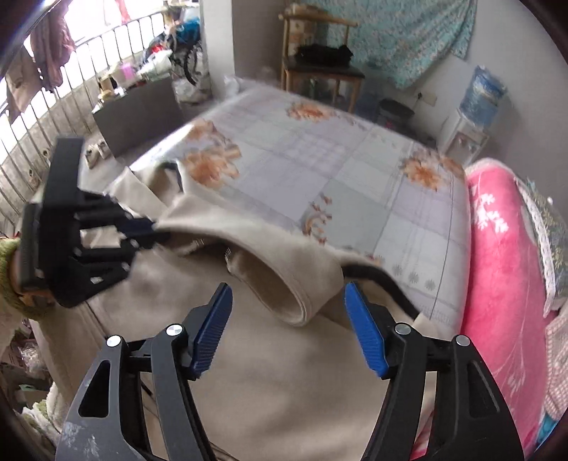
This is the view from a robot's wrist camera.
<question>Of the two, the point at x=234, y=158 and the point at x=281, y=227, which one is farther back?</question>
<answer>The point at x=234, y=158</answer>
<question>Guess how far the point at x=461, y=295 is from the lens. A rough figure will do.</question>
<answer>8 in</answer>
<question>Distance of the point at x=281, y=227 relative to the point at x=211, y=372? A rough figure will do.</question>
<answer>7 in</answer>
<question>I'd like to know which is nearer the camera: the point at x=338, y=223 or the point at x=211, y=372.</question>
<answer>The point at x=211, y=372</answer>
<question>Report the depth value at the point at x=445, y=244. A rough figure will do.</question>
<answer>10 in</answer>
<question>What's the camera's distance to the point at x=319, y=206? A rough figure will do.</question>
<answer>11 in</answer>
